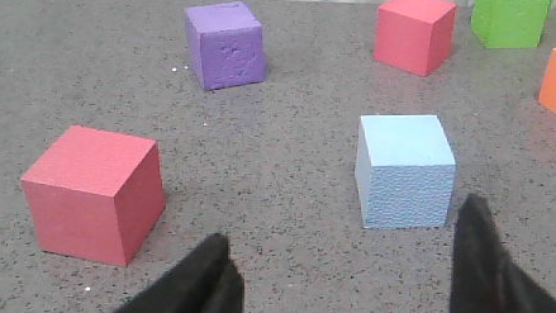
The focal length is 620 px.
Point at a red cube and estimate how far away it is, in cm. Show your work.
Position in the image: (95, 190)
Edges: (21, 180), (163, 207)
Apparent size = √((163 - 21)² + (207 - 180)²) = 145 px
Real size ≈ 9.2 cm
Depth = focal length × real size / apparent size = 620 × 9.2 / 145 = 39.3 cm
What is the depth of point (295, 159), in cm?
50.3
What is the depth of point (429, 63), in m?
0.626
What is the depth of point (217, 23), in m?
0.561
